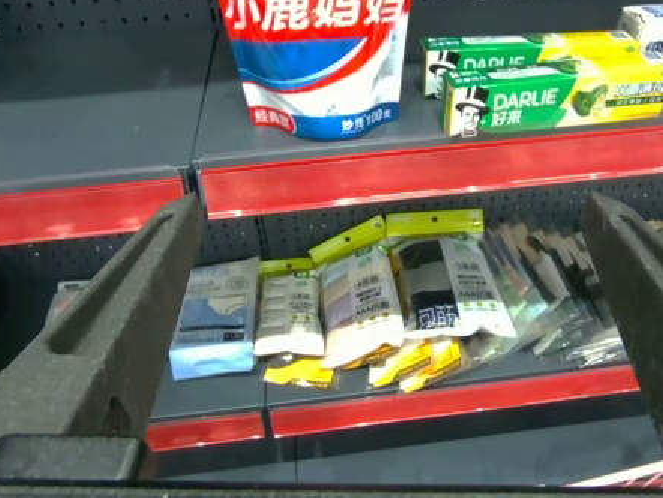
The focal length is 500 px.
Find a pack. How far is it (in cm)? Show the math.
Position in the image: (314, 11)
Opposite edges: (233, 48), (402, 48)
Apparent size = 402 - 233 = 169 px
Physical size ~ 12.9 cm
Depth = focal length * physical size / apparent size = 500 * 12.9 / 169 = 38.2 cm
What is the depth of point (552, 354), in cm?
74.4
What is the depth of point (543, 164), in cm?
41.4
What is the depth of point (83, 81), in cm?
50.8
